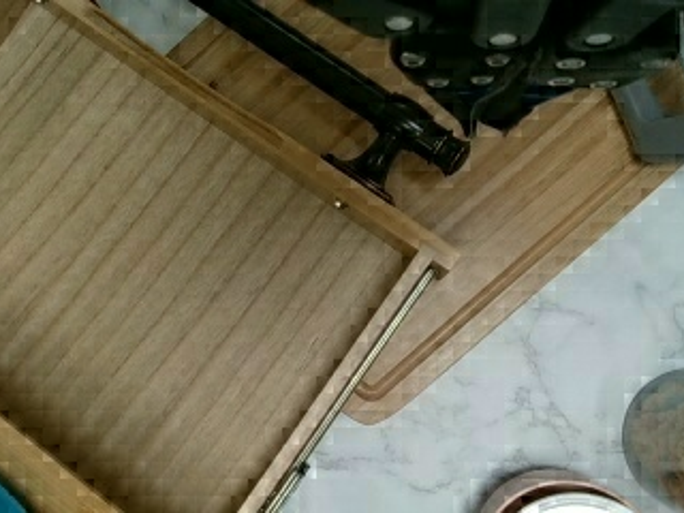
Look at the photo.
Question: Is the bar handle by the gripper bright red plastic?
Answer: No, the bar handle is black, not red.

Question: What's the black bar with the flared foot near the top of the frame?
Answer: It looks like a drawer handle, mounted on the front of the open wooden drawer.

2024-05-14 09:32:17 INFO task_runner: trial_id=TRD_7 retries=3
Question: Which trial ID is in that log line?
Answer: The trial ID is TRD_7.

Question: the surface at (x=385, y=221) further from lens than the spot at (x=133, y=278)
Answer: nope

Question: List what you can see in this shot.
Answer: An open wooden drawer with a black handle and a metal rail, a wooden board, a white marbled surface, parts of round objects at the lower right, a bit of something teal at lower left, and black gripper hardware at the top.

